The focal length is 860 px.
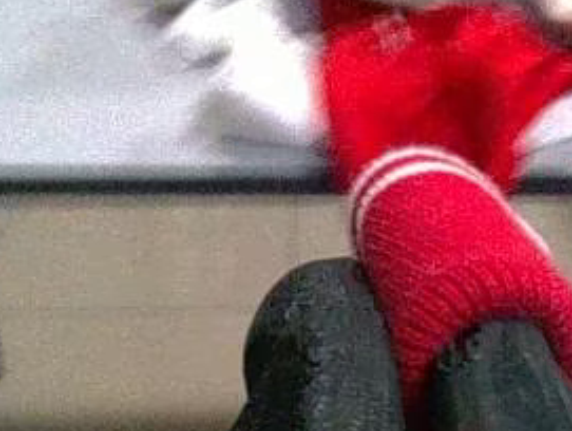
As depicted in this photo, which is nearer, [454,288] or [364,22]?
[454,288]

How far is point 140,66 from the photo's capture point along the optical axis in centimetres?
46.2

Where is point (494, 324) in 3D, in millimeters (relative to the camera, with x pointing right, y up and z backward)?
(17, -9, -70)

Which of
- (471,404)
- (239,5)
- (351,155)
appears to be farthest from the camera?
(239,5)

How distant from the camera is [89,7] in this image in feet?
1.788

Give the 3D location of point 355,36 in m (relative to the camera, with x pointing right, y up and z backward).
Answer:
(0.034, 0.086, -0.417)

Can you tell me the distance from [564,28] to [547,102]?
0.166ft

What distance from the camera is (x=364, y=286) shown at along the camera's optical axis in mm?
85

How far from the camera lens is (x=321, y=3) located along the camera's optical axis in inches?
18.02

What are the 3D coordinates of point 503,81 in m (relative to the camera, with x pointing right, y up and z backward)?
(0.090, 0.055, -0.353)

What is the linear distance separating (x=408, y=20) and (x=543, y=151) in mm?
99

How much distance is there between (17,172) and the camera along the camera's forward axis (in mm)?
368

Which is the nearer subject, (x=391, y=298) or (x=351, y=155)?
(x=391, y=298)

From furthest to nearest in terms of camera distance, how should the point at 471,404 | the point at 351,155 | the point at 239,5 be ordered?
1. the point at 239,5
2. the point at 351,155
3. the point at 471,404

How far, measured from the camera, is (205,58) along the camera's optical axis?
46.8 cm

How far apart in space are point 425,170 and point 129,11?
473 millimetres

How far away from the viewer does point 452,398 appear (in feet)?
0.214

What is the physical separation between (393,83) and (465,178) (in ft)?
0.947

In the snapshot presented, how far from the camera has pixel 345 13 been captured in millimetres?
448

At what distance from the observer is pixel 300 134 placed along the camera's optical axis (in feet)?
1.195

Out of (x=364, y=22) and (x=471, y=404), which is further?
(x=364, y=22)

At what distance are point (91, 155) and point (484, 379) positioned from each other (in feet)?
1.089

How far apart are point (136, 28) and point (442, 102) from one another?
0.738 feet
